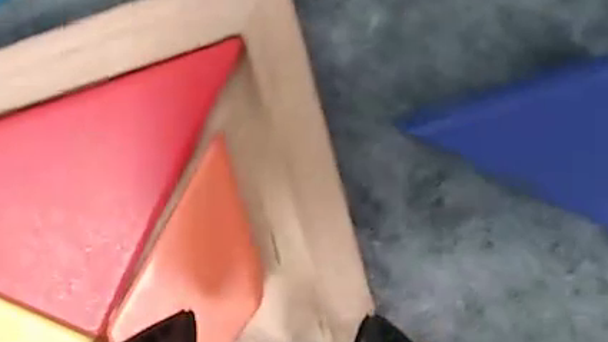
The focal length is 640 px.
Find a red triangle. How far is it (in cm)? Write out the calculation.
Pixel: (37, 203)
Edge pixels: (14, 114), (88, 331)
Apparent size = sqrt((88 - 14)**2 + (331 - 114)**2) = 229 px
Actual size ~ 4.7 cm
Depth = focal length * actual size / apparent size = 640 * 4.7 / 229 = 13.1 cm
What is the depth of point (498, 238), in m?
0.133
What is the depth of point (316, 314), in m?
0.142
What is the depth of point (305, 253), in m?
0.134
